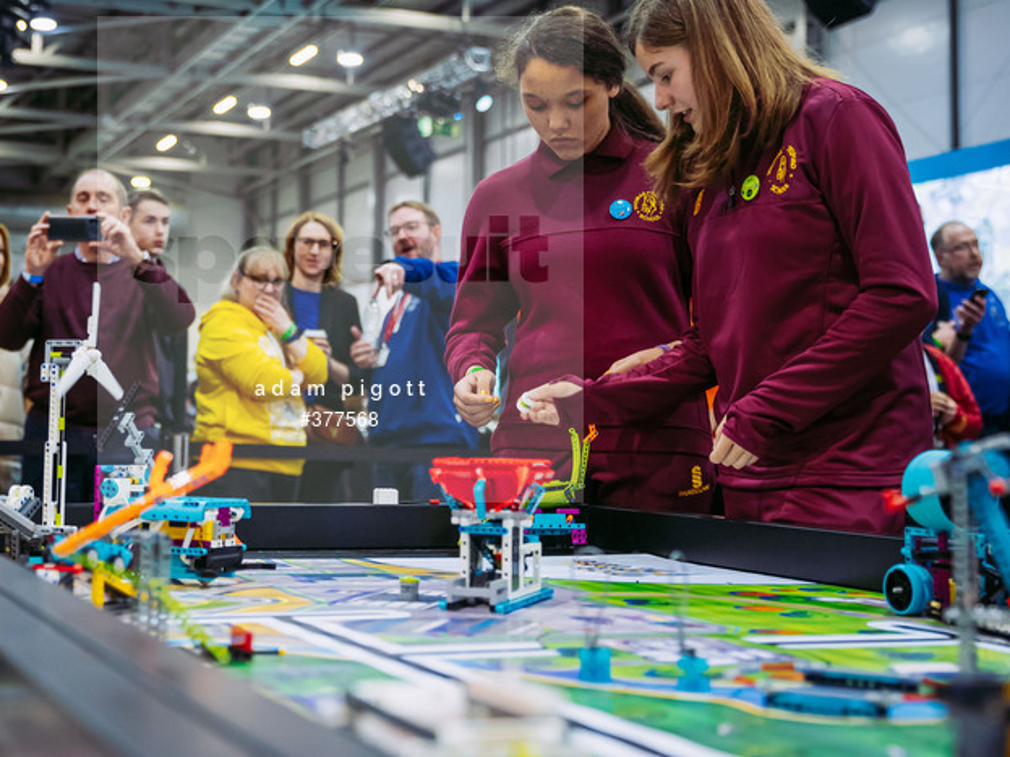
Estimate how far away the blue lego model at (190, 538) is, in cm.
155.3
